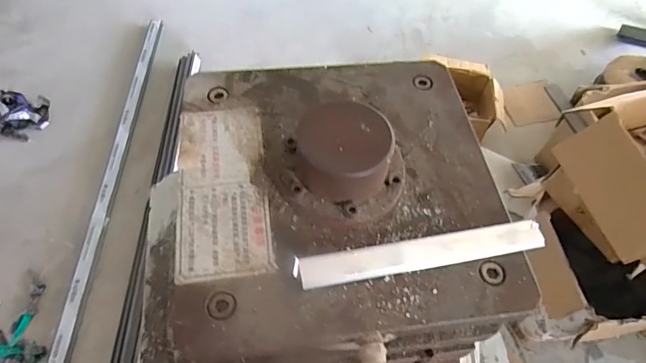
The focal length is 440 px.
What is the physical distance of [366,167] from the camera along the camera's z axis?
0.268 metres

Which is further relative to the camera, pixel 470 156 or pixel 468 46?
pixel 468 46

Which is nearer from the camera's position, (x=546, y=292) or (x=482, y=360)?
(x=482, y=360)

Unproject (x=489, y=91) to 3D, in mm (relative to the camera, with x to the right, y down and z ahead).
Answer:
(669, -362, 1764)

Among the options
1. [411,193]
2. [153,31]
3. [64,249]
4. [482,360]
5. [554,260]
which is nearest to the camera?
[411,193]

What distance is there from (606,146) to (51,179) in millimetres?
1704

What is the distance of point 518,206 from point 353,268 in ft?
4.350

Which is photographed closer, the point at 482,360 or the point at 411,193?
the point at 411,193

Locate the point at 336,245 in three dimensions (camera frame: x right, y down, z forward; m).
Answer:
(0.008, 0.042, 0.284)

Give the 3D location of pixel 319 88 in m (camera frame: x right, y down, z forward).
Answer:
(-0.003, -0.076, 0.358)

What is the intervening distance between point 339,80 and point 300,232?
0.474ft

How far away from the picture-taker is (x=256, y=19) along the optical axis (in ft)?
7.129

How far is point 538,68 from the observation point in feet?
6.840

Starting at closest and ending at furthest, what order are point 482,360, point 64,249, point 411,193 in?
point 411,193 → point 482,360 → point 64,249

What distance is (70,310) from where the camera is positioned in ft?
4.307

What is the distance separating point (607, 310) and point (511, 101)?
0.930 metres

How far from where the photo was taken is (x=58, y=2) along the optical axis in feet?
6.207

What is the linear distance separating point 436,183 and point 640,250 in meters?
0.871

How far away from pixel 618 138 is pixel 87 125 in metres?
1.729

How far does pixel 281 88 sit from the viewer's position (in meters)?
0.354

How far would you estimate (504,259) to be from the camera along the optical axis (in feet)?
0.934

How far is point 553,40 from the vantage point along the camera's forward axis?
7.427 ft

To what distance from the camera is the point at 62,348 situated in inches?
49.53
